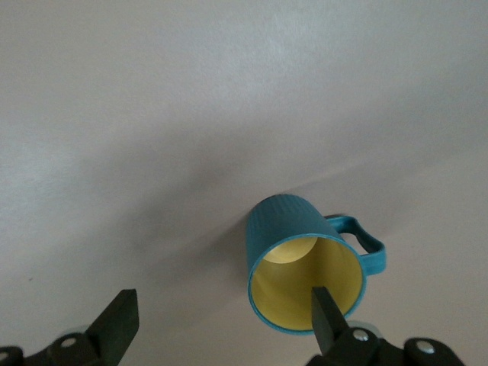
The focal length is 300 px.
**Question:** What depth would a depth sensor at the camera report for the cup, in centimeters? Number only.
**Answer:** 30.1

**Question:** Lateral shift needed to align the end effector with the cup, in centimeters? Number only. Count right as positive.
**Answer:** 6.7

